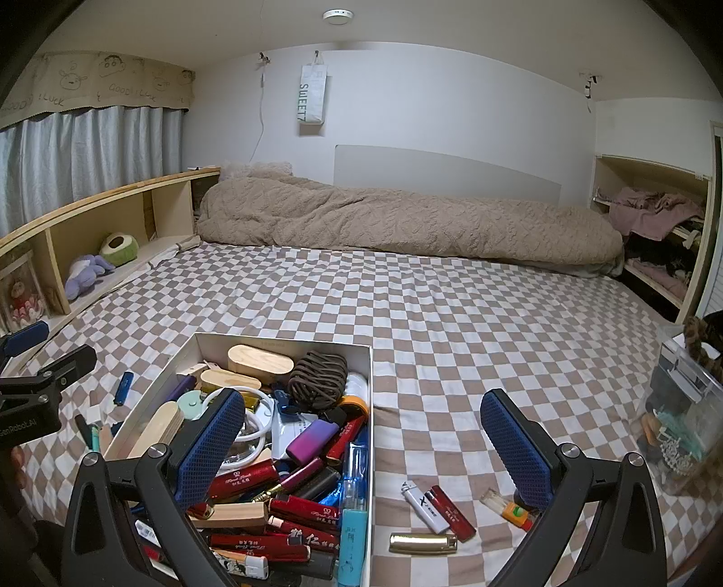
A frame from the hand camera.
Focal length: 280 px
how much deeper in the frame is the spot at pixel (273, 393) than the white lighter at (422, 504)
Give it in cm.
6.0
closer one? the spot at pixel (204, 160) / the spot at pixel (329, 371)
spot at pixel (329, 371)
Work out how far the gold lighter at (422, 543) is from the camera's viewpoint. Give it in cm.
21.1
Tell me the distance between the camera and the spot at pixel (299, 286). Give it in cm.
74.3
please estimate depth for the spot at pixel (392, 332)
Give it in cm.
58.0
